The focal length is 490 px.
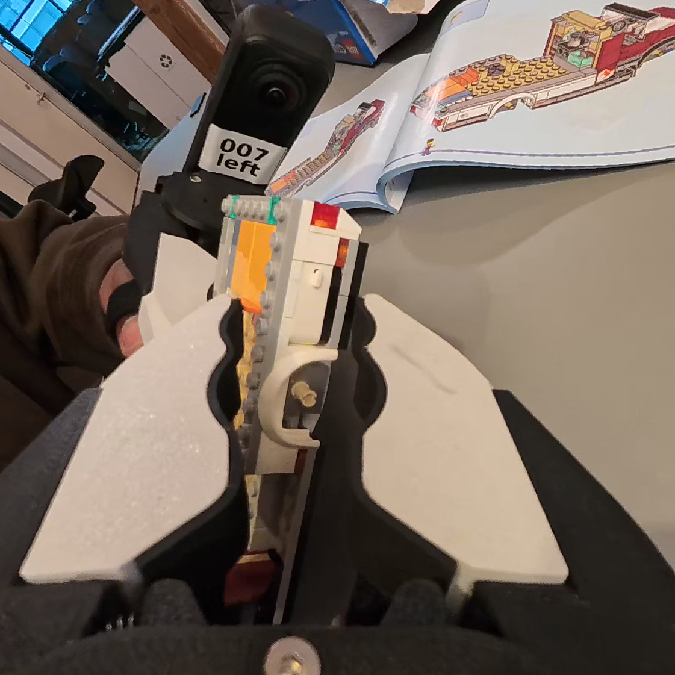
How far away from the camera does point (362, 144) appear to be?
318 mm

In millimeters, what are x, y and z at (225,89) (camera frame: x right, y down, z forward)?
(-50, -109, 208)

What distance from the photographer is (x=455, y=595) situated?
6.5 cm

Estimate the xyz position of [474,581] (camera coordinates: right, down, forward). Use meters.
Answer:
(0.017, 0.031, 0.064)

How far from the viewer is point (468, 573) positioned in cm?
6.4

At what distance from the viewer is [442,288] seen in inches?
9.56

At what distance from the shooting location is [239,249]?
155 millimetres

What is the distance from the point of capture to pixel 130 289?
20.6cm

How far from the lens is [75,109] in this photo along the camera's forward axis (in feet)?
12.043

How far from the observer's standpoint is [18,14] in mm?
3904

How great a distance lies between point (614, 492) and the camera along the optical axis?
0.523 feet

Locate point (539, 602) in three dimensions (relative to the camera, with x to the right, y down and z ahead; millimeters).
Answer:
(24, 32, 62)
